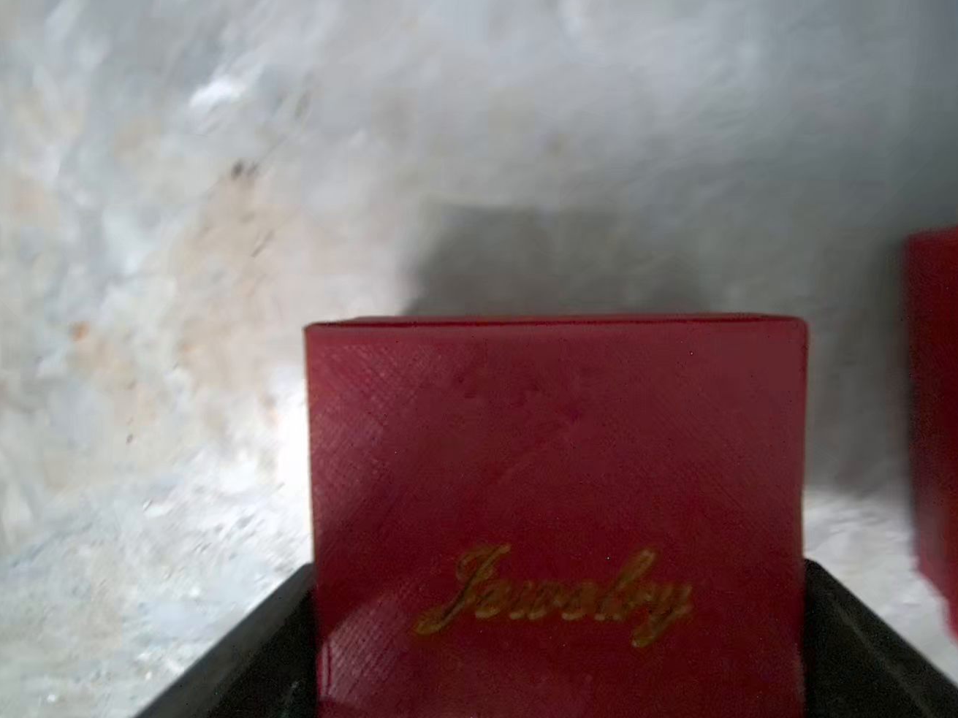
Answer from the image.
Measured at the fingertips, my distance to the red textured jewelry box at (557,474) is 34 millimeters.
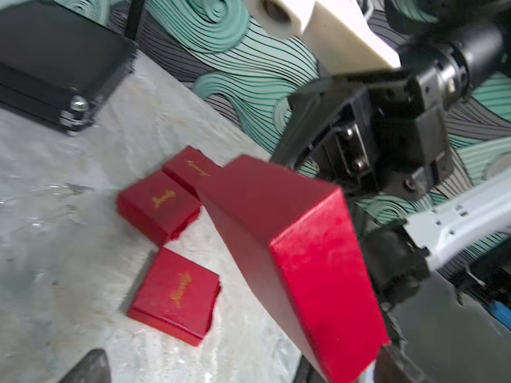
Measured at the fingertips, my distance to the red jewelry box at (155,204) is 329 millimeters.
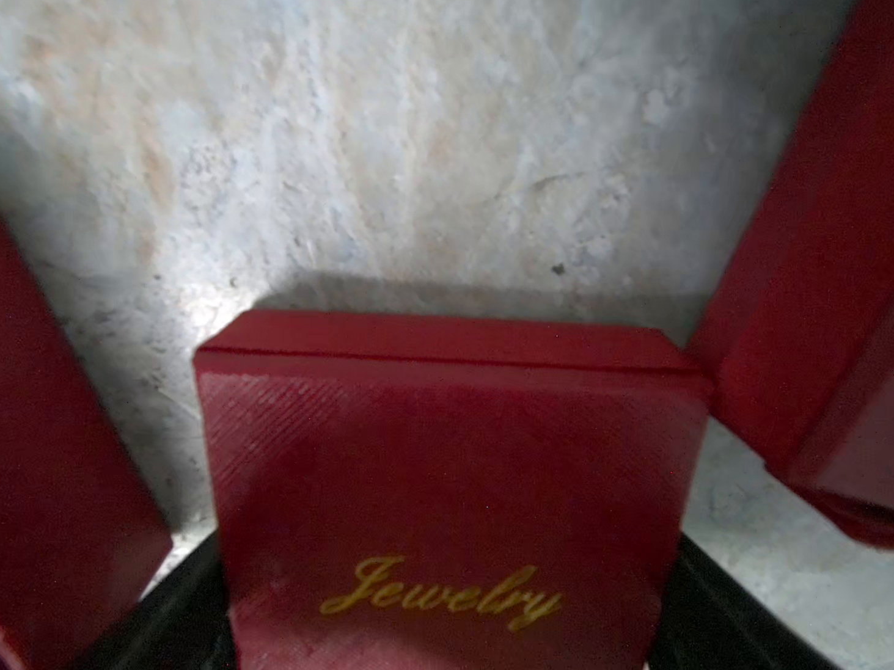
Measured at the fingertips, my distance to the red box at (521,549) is 26 millimeters.
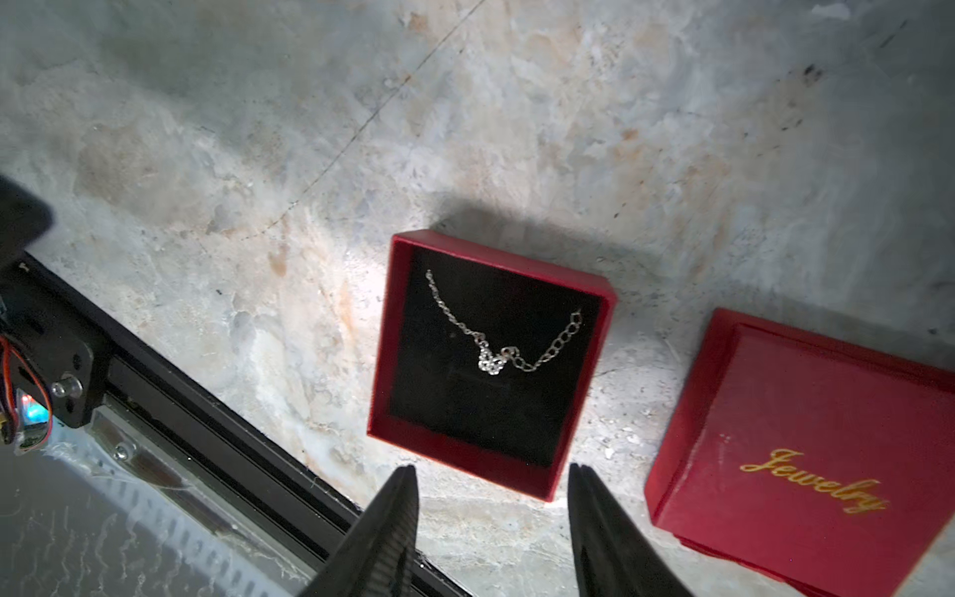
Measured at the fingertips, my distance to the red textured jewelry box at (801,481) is 114 millimeters.
